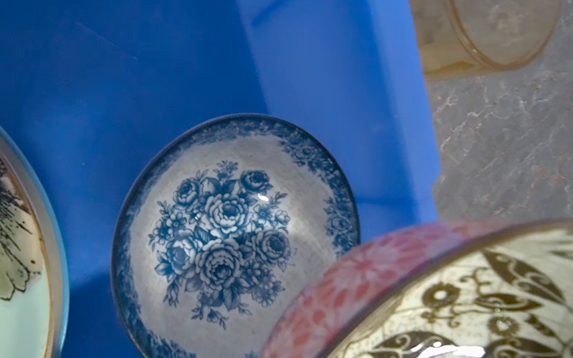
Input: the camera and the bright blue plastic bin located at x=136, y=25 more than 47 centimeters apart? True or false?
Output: false
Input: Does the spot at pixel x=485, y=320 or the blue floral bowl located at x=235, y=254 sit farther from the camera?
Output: The blue floral bowl located at x=235, y=254 is further away.
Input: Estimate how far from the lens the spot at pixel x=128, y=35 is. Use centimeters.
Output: About 19.3 centimeters.
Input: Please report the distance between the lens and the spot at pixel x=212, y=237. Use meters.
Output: I'd say 0.203 meters.
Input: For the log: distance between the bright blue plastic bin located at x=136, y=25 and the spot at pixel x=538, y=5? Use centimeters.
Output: That's roughly 19.9 centimeters.
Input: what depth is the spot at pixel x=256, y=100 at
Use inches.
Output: Maybe 8.9 inches.
